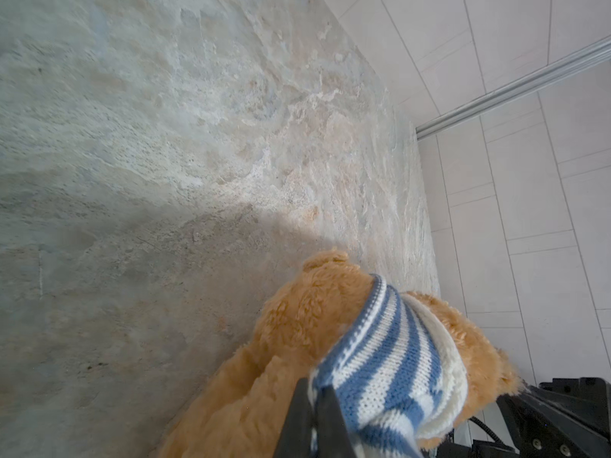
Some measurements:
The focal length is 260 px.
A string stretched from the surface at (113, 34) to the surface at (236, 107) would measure 3.9 inches.
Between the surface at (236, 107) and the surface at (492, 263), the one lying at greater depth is the surface at (492, 263).
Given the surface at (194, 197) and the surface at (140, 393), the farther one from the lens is the surface at (194, 197).
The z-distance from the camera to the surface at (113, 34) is 7.5 inches.
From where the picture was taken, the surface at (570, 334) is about 22.2 inches away.
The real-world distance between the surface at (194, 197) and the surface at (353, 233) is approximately 9.7 inches.
